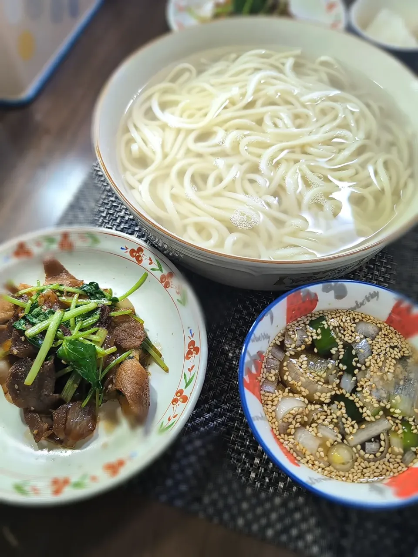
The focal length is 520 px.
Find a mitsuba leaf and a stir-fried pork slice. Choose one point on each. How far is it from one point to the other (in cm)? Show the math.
Mitsuba leaf: at (81, 359), depth ~ 36.4 cm
Stir-fried pork slice: at (133, 387), depth ~ 36.3 cm
Difference across the image ~ 4.2 cm
Depth difference = 36.4 - 36.3 = 0.1 cm
Distance = sqrt(difference across the image**2 + depth difference**2) = sqrt(4.2**2 + 0.1**2) = 4.2 cm
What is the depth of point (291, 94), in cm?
51.5
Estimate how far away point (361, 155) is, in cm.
48.4
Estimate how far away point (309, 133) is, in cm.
48.6
